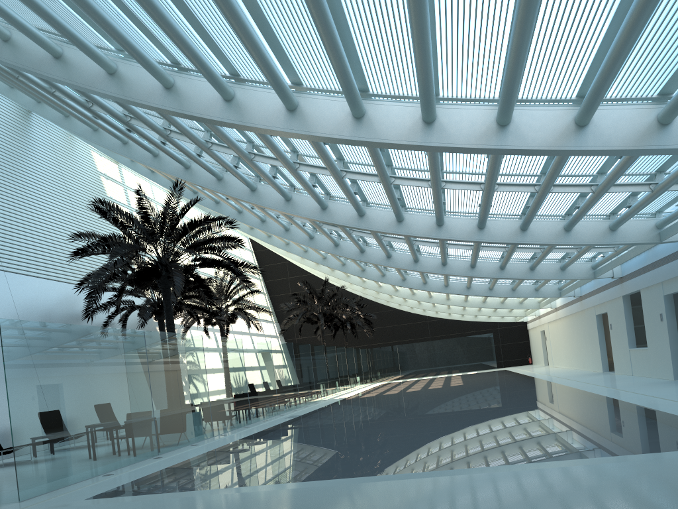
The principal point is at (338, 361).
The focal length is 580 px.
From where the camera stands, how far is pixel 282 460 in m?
9.51

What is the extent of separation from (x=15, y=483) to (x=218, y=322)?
1764 cm

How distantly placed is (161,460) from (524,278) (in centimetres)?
1324

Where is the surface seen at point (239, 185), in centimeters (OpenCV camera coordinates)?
(-253, -448, 1465)

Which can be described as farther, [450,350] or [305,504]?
[450,350]

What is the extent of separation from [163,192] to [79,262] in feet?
39.3

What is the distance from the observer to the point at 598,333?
22.6 m

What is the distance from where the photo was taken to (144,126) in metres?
12.0

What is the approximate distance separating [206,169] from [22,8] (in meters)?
5.85

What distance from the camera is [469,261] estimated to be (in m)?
19.5

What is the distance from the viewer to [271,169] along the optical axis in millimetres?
12950

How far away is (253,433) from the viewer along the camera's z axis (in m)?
15.1

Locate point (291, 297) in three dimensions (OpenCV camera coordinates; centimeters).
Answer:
(-381, -515, 4644)

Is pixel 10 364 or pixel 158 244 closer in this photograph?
pixel 10 364

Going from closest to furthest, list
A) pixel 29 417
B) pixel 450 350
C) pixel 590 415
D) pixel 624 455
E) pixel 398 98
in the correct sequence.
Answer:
pixel 624 455 < pixel 398 98 < pixel 29 417 < pixel 590 415 < pixel 450 350

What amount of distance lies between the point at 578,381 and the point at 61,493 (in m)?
16.3

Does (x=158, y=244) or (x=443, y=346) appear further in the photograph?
(x=443, y=346)

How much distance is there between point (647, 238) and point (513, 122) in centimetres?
708

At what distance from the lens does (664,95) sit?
281 inches

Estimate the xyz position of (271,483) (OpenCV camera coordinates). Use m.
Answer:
(-0.88, 1.60, 7.60)

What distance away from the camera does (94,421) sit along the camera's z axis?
10.1 metres

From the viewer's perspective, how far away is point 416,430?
451 inches

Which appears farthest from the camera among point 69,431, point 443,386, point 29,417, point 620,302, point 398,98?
point 443,386
